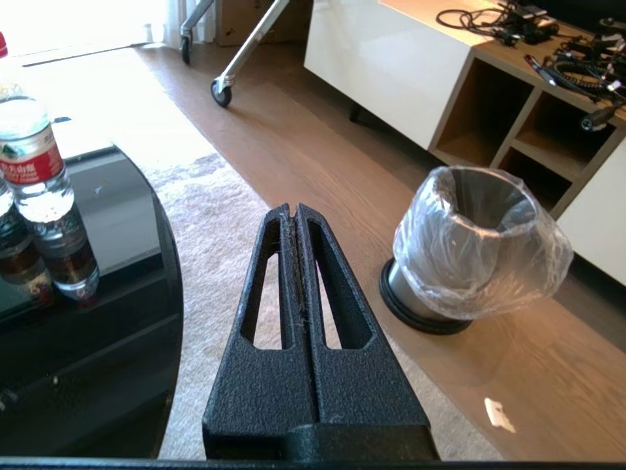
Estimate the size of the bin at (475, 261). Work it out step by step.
Real size ~ 36.1 cm
Opposite edges: (437, 334), (520, 179)
Size in pixels = sqrt((520 - 437)**2 + (334 - 179)**2) = 176 px
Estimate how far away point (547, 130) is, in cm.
102.3
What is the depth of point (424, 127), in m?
1.227
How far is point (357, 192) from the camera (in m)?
1.281
